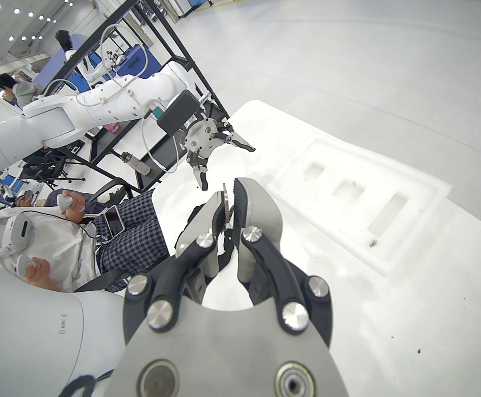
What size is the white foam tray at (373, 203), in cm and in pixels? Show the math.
Actual span ≈ 31.1 cm
Opposite edges: (302, 147), (419, 232)
Span in the image = √((419 - 302)² + (232 - 147)²) = 145 px
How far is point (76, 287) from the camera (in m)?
0.715
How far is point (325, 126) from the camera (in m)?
1.190
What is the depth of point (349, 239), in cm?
34.3
